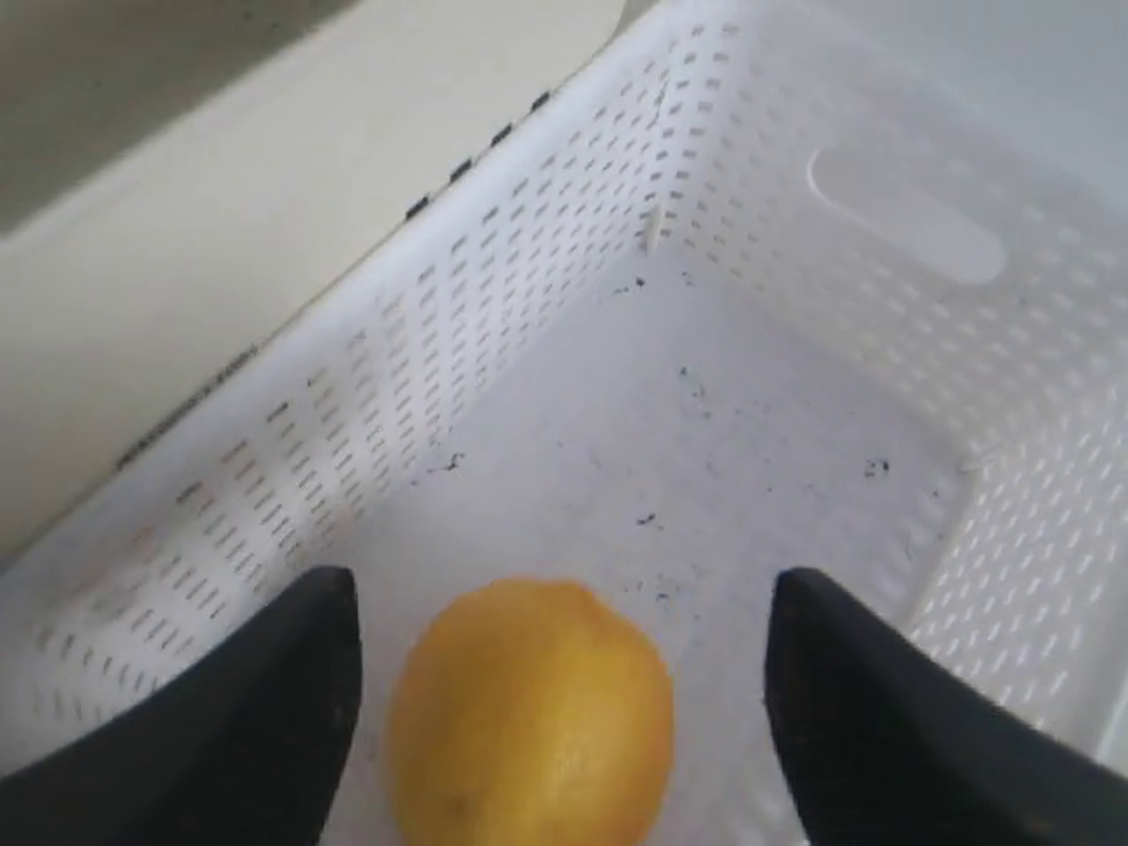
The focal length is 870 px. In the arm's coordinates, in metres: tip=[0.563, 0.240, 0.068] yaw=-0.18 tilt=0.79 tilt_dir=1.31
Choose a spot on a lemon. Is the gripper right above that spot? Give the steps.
Lemon: pixel (531, 723)
Spot straight below the gripper: (541, 673)
Error right in the picture ~ -0.001 m
Error up in the picture ~ -0.008 m
Picture right, in the arm's axes = (cos(yaw), sin(yaw)) = (cos(-0.18), sin(-0.18)) = (0.984, -0.179)
Picture up, in the arm's axes = (-sin(yaw), cos(yaw)) = (0.179, 0.984)
Move = error right * picture right + error up * picture up = -0.001 * (0.984, -0.179) + (-0.008) * (0.179, 0.984) = (-0.002, -0.008) m
Target = tip + move = (0.563, 0.240) + (-0.002, -0.008) = (0.561, 0.232) m
Length of the move = sqrt((-0.002)**2 + (-0.008)**2) = 0.008 m
Lined up (within 0.02 m)? 0.008 < 0.02, so yes
